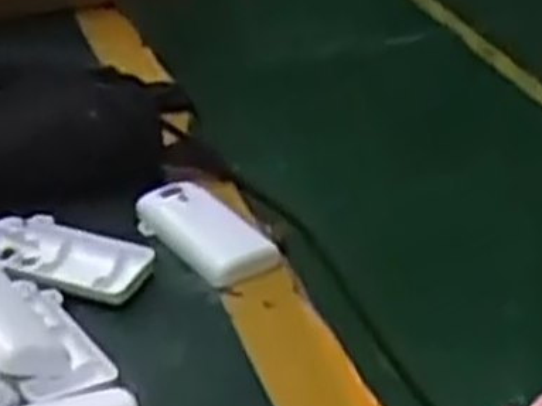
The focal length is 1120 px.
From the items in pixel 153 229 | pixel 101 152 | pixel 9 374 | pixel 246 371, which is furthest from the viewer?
pixel 101 152

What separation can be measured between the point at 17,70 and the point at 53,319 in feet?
0.674

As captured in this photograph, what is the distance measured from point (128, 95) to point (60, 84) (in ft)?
0.231

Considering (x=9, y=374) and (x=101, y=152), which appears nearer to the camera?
(x=9, y=374)

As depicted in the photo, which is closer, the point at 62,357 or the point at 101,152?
the point at 62,357

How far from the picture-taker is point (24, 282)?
22.72 inches

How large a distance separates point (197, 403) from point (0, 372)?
0.091m

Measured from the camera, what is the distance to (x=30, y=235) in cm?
62.5

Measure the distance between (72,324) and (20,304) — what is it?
0.094 ft

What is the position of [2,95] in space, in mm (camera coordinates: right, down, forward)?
(-160, -64, 660)

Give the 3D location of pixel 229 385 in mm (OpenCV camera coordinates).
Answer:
(-20, 88, 533)

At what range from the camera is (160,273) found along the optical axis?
1.956 ft

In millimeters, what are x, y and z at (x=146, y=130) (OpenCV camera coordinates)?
(-84, -49, 754)

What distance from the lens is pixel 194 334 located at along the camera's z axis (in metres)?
0.562

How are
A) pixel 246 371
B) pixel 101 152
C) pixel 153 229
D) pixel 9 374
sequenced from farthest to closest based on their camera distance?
pixel 101 152 > pixel 153 229 > pixel 246 371 > pixel 9 374

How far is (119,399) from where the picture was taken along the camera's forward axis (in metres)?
0.467

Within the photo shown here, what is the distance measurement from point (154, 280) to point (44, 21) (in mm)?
442

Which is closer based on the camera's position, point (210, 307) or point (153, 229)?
point (210, 307)

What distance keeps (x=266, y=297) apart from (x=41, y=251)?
12.9 centimetres

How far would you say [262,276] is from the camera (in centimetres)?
60.2

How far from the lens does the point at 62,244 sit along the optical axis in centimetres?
61.2

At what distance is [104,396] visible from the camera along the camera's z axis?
474mm

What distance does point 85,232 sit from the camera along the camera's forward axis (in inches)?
24.22
